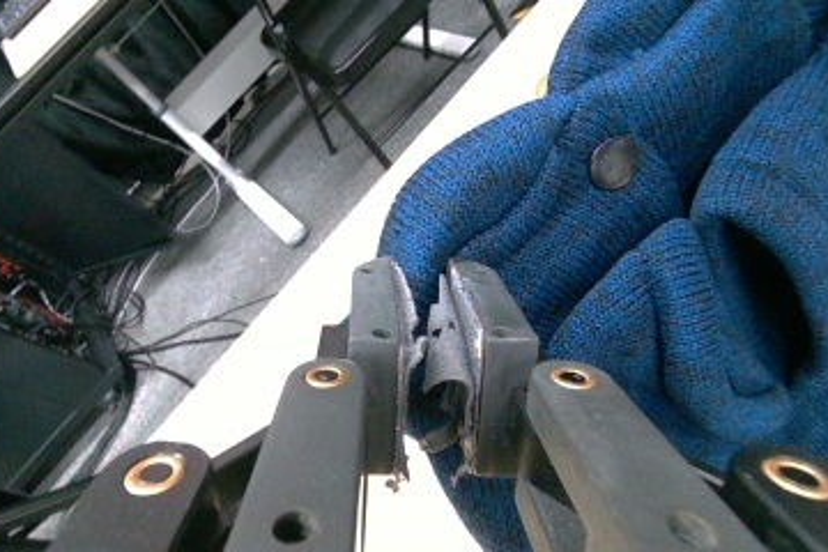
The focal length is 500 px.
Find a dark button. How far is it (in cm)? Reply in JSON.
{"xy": [615, 162], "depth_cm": 11.2}
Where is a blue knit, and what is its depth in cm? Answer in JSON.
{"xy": [700, 286], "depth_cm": 10.6}
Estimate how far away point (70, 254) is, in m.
1.690
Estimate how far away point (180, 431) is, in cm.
38.8
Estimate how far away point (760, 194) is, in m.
0.108
